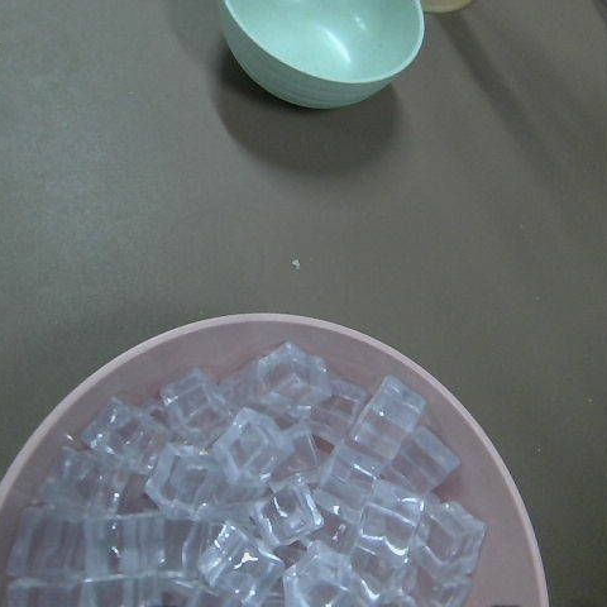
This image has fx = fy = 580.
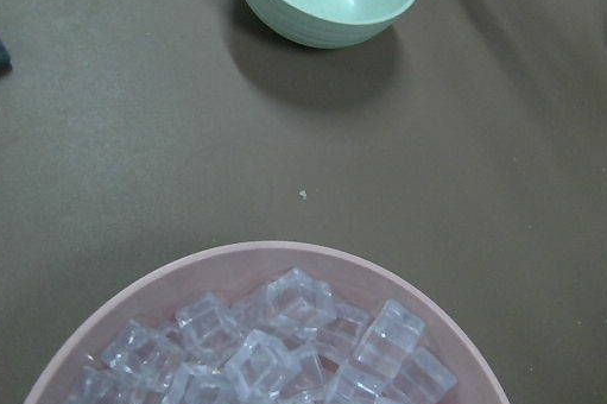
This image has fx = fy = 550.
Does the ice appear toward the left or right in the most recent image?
left
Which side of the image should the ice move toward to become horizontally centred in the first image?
right
